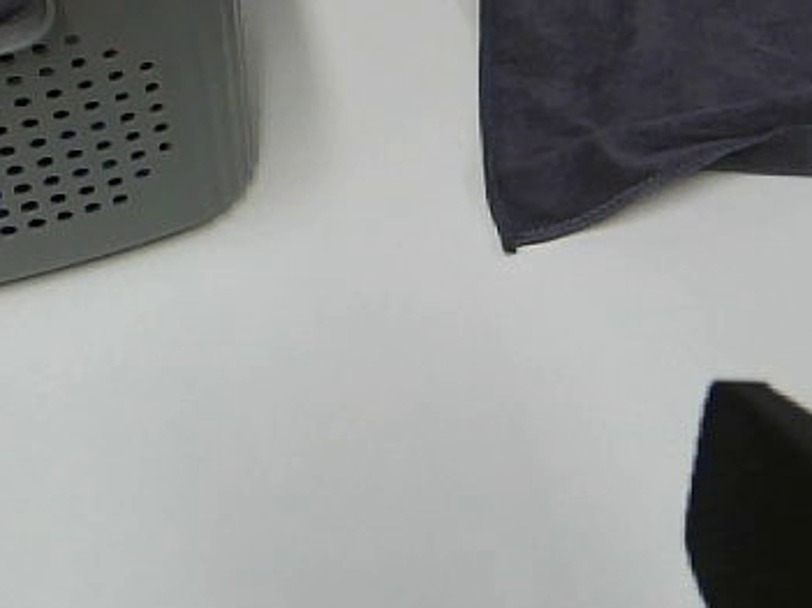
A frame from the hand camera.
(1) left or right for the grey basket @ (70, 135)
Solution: left
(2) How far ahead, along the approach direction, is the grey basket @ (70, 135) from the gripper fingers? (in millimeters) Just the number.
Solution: 267
